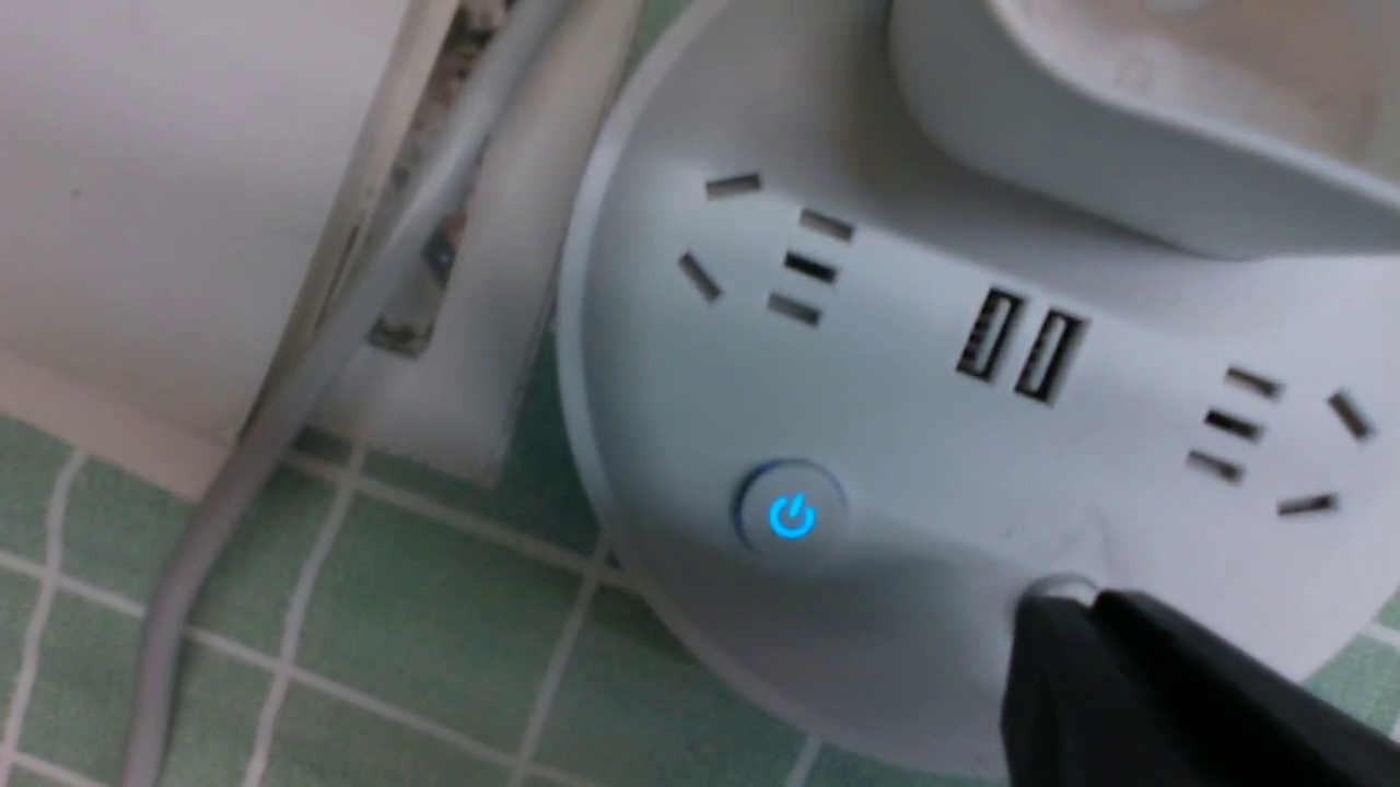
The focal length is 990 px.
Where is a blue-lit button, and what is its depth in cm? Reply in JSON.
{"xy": [790, 506], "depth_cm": 14.3}
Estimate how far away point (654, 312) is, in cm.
14.2
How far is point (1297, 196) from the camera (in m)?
0.090
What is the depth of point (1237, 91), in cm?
13.9
